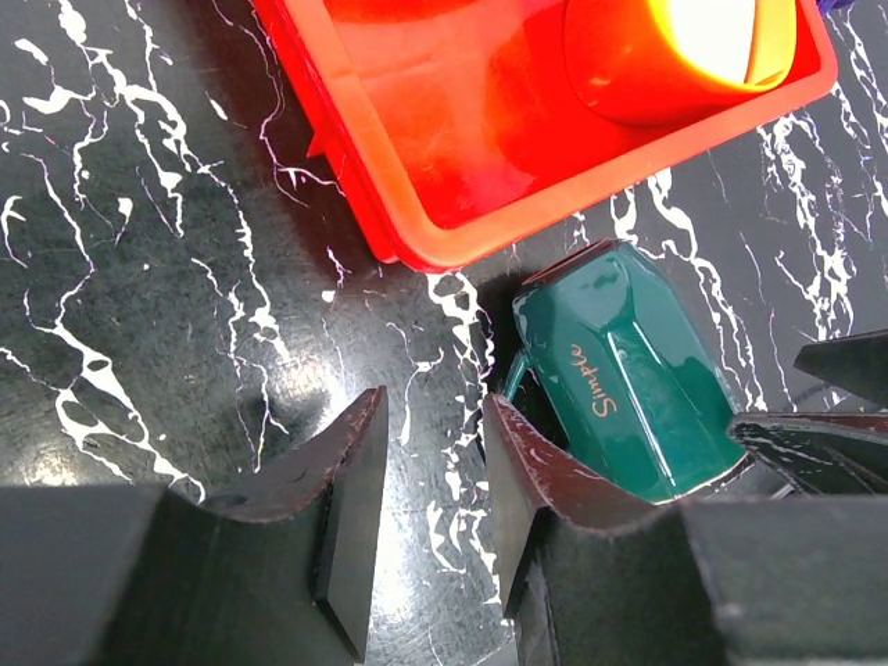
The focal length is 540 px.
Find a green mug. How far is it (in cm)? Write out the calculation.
Location: (630, 380)
Edge pixels: (557, 417), (697, 336)
Apparent span = √((697 − 557)² + (417 − 336)²) = 162 px
Physical span ≈ 7.2 cm
Depth = focal length × physical span ÷ apparent span = 540 × 7.2 ÷ 162 = 24.0 cm
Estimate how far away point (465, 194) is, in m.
0.283
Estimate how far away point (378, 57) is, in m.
0.270
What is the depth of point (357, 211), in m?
0.248
